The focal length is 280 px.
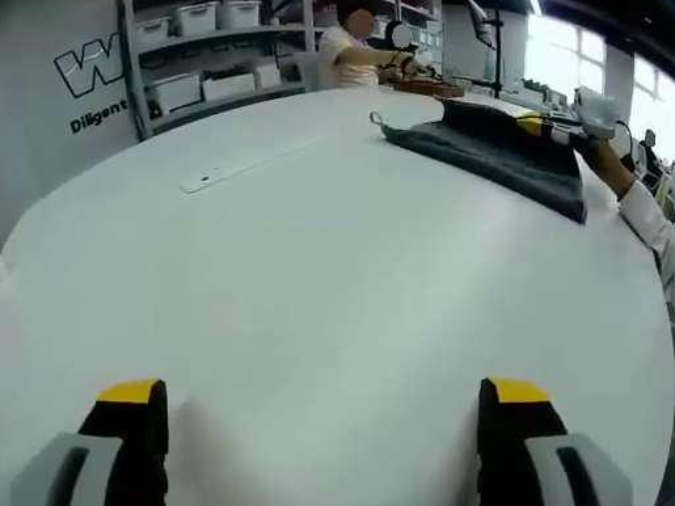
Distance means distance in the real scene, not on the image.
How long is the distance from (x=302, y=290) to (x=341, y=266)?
0.04m

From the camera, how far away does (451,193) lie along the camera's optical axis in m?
0.29

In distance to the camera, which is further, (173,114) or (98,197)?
(173,114)

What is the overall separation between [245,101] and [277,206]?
2618mm

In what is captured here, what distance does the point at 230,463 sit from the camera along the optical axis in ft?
0.31

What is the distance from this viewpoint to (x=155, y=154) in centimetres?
50.7

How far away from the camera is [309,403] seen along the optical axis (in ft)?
0.40

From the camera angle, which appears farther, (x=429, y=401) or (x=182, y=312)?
(x=182, y=312)

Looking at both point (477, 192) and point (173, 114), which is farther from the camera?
point (173, 114)

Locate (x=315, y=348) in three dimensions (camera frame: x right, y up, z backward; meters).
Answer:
(-0.012, -0.053, -0.148)

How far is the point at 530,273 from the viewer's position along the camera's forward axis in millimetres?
188

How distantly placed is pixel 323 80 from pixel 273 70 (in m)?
1.22

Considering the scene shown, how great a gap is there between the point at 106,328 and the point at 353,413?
0.615 feet

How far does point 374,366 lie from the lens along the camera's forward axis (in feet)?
0.45

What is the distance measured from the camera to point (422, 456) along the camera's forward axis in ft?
0.32

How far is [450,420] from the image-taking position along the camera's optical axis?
11.1 centimetres

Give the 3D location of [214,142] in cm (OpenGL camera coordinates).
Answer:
(-25.1, 23.2, -49.9)

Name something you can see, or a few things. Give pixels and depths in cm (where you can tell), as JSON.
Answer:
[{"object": "sleeve", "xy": [663, 230]}, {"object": "person", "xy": [350, 55], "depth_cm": 112.7}, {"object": "table", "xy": [290, 290], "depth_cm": 18.3}, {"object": "thin pale strip", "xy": [250, 164], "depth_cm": 37.1}]
